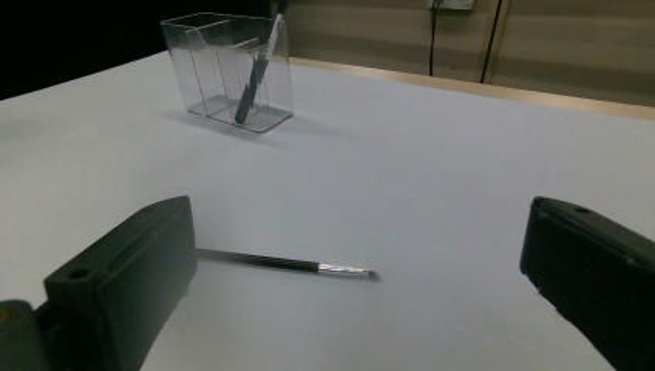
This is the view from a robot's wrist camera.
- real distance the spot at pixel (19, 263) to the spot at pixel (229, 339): 6.4 in
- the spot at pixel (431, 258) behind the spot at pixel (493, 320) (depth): 1.4 in
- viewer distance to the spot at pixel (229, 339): 6.8 in
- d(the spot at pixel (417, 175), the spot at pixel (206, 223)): 6.8 in
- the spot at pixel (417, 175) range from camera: 11.0 in
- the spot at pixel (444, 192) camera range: 10.3 in
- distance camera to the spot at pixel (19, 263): 8.6 in
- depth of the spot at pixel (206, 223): 9.6 in
